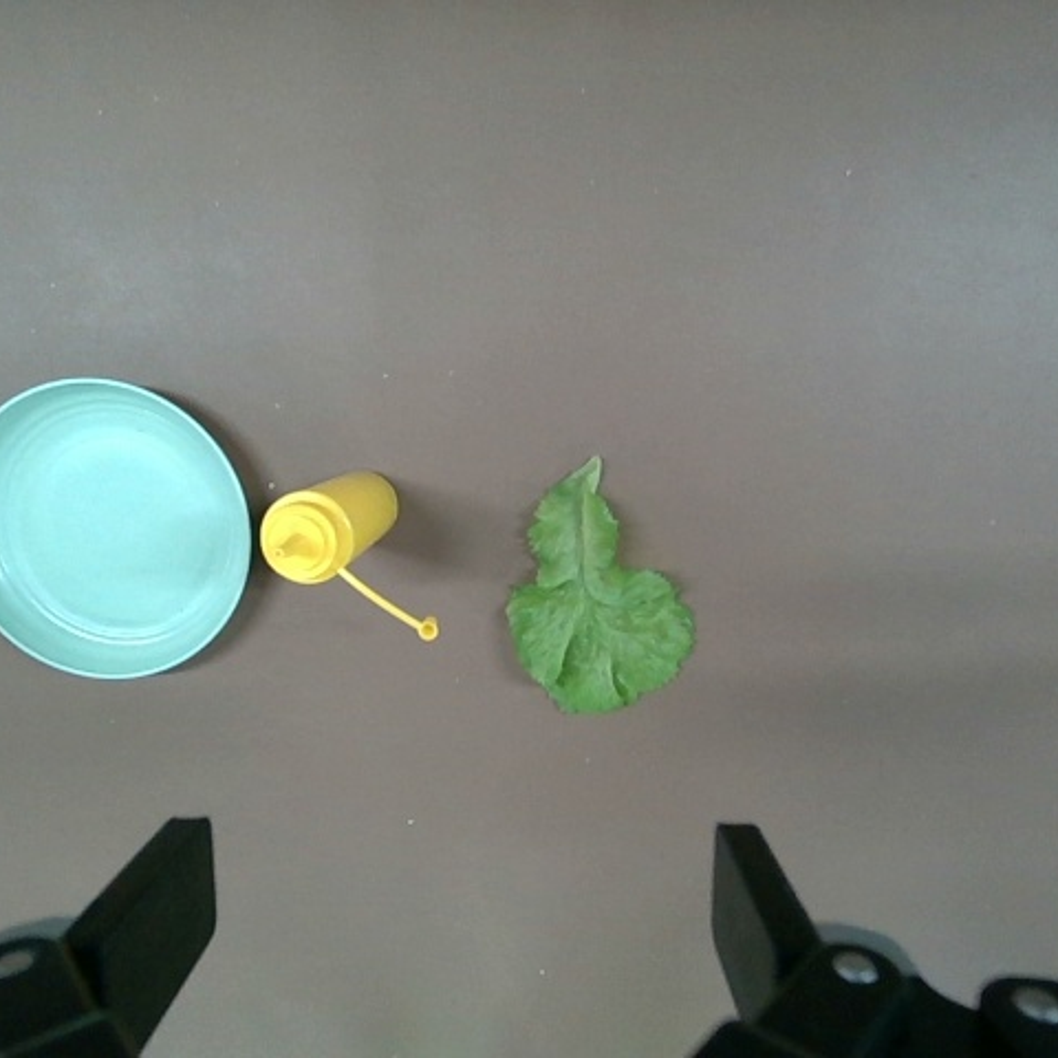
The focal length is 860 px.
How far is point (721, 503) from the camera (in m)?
0.559
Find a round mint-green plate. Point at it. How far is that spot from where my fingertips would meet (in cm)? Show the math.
Where the fingertips would meet: at (471, 843), depth ≈ 16.4 cm
Round mint-green plate: at (100, 523), depth ≈ 56.7 cm
Ahead = object depth - fingertip depth = 56.7 - 16.4 = 40.3 cm
Right of the fingertips ≈ -27.5 cm
Down from the fingertips ≈ -6.6 cm
Distance = √(ahead² + right² + down²) = √(40.3² + (-27.5)² + (-6.6)²) = 49.2 cm
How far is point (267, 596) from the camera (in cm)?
57.9
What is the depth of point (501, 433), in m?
0.556
